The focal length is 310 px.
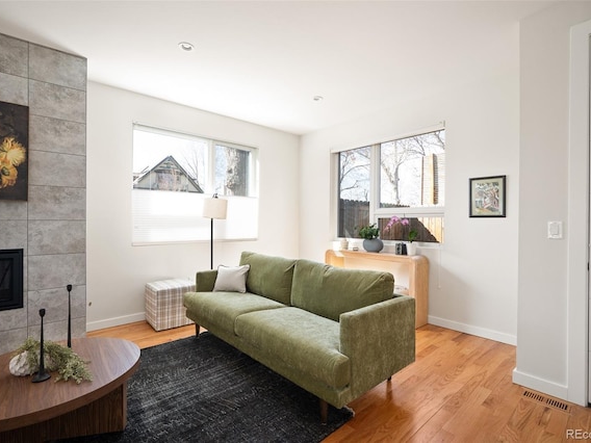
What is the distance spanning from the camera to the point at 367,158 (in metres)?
4.57

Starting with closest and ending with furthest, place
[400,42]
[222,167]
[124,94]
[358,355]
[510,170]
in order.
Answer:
[358,355]
[400,42]
[510,170]
[124,94]
[222,167]

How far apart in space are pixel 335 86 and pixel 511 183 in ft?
6.80

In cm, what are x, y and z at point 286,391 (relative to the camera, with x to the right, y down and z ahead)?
(-6, 121, 224)

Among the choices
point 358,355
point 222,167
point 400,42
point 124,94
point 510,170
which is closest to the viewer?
point 358,355

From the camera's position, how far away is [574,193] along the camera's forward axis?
80.6 inches

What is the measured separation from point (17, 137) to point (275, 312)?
2600 millimetres

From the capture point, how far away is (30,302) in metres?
2.75

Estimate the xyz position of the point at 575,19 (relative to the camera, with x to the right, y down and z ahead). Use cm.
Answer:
(186, -134, 206)

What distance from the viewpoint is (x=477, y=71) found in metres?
3.08

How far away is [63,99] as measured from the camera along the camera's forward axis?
291cm

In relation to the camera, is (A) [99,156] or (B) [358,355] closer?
(B) [358,355]

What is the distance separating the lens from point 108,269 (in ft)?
11.7

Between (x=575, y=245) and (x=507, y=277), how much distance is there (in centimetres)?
119

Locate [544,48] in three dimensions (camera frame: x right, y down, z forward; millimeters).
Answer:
(1755, -1219, 2185)

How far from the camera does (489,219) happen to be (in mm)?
3245

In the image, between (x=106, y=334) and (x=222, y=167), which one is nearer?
(x=106, y=334)

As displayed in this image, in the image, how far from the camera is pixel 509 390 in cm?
224

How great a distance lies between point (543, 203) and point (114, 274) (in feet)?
13.5

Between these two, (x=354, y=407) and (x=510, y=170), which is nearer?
(x=354, y=407)

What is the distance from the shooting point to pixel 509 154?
309 centimetres

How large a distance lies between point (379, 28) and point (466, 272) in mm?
2600

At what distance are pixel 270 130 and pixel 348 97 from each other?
1.66 metres
